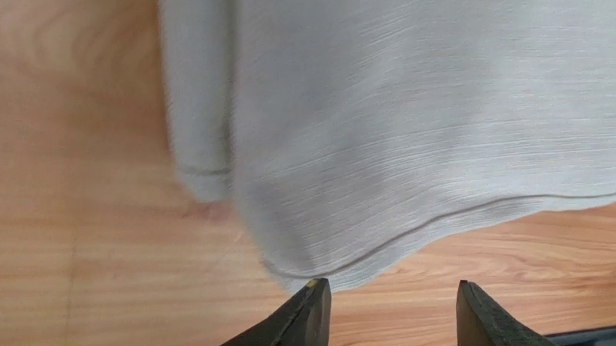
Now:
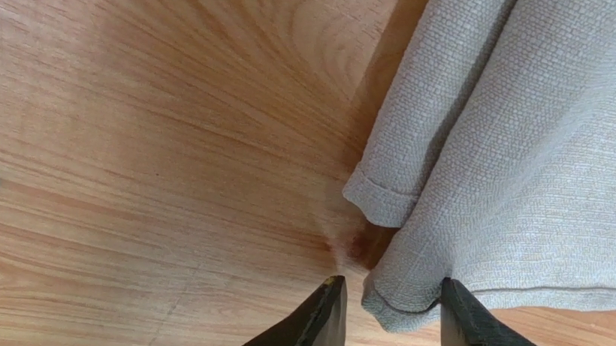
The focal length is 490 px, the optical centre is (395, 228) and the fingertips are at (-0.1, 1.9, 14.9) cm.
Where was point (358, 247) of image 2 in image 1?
[213, 210]
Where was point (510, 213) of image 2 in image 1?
[353, 166]
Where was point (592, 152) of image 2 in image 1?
[422, 89]
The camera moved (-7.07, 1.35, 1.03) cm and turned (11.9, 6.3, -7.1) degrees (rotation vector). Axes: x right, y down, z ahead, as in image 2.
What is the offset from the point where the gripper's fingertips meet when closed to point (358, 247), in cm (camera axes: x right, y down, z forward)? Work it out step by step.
In image 1: (213, 210)
Lens distortion: small
With the camera's turn undone = (213, 210) rotated by (-11.9, -6.3, 7.1) degrees = (144, 287)
Parallax in x = 144 - 358 = -214 px
Pixels from centre = 144 - 395 = -251 px
Depth = (focal length × move right - pixels from centre × move ahead) / parallax = (490 × (-7.07) - (-251) × 1.03) / (-214) = (-3464.3 - (-258.53)) / (-214) = -3205.77 / (-214) = 15.0 cm
Right of the camera = (x - centre x) × depth / focal length = (358 - 395) × 15.0 / 490 = -1.1 cm
Down from the camera = (y - centre y) × depth / focal length = (247 - 228) × 15.0 / 490 = 0.6 cm
From the fingertips = (right, down, depth) - fingertips = (-1.1, 0.6, 15.0) - (-0.1, 1.9, 14.9) = (-1.0, -1.3, 0.1) cm
Between the fingers? maybe
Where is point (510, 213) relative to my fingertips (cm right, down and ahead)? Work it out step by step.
In image 1: (353, 166)
Lens distortion: small
With the camera's turn undone = (353, 166) rotated by (-11.9, -6.3, 7.1) degrees = (300, 260)
Parallax in x = 300 - 510 = -210 px
Pixels from centre = 300 - 395 = -95 px
Depth = (focal length × move right - pixels from centre × move ahead) / parallax = (490 × (-7.07) - (-95) × 1.03) / (-210) = (-3464.3 - (-97.85)) / (-210) = -3366.45 / (-210) = 16.0 cm
Right of the camera = (x - centre x) × depth / focal length = (510 - 395) × 16.0 / 490 = 3.8 cm
Down from the camera = (y - centre y) × depth / focal length = (213 - 228) × 16.0 / 490 = -0.5 cm
From the fingertips = (right, down, depth) - fingertips = (3.8, -0.5, 16.0) - (-0.1, 1.9, 14.9) = (3.9, -2.4, 1.1) cm
Between the fingers? no
